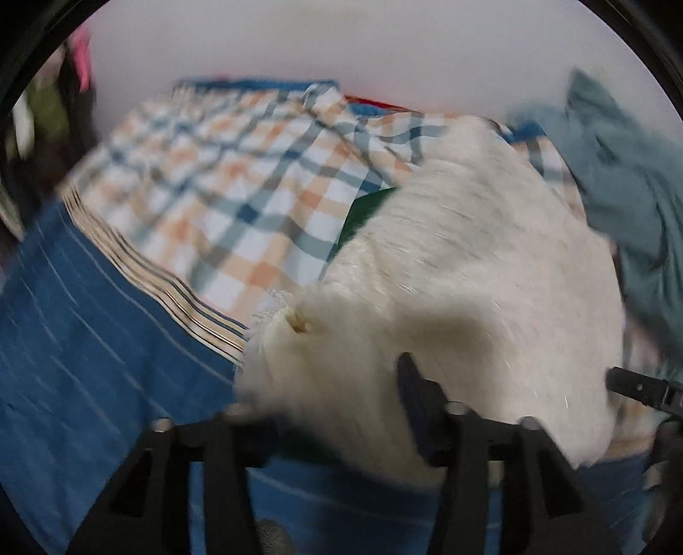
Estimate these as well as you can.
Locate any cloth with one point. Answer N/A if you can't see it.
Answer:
<222, 184>
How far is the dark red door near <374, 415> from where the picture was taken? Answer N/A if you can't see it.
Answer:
N/A
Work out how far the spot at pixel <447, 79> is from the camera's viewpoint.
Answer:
Roughly 0.481 metres
